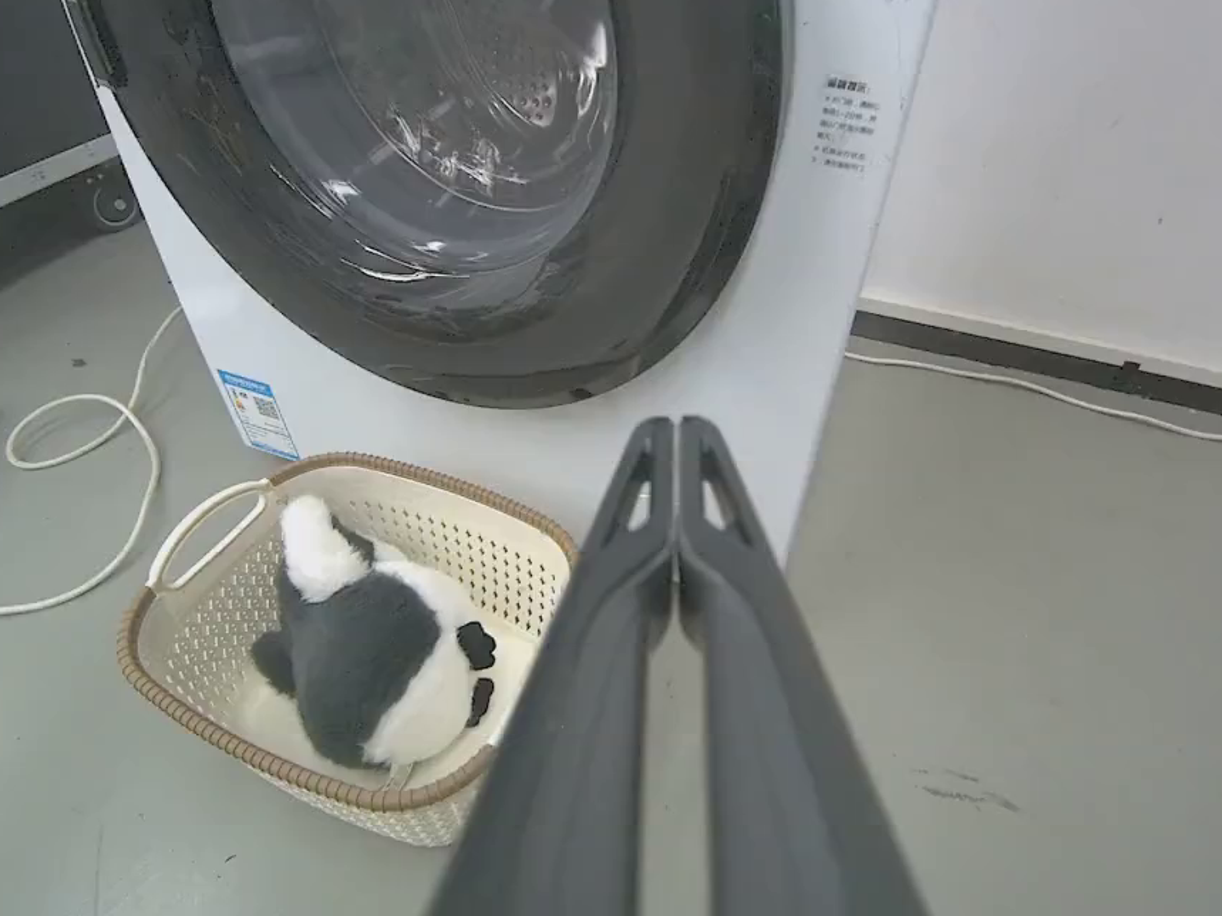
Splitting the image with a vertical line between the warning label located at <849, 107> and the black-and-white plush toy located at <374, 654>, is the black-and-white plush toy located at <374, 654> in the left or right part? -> left
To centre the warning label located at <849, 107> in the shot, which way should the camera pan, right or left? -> right
